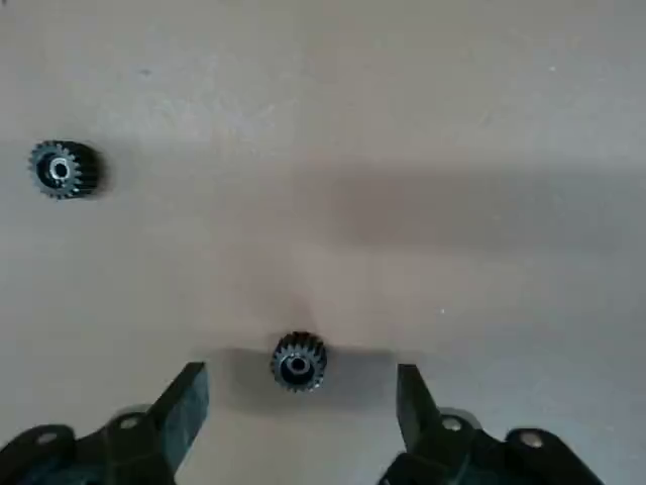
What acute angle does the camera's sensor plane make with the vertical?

Roughly 77°

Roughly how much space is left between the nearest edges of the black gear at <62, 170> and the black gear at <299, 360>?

Roughly 9.2 cm

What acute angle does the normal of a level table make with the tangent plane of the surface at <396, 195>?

Roughly 90°

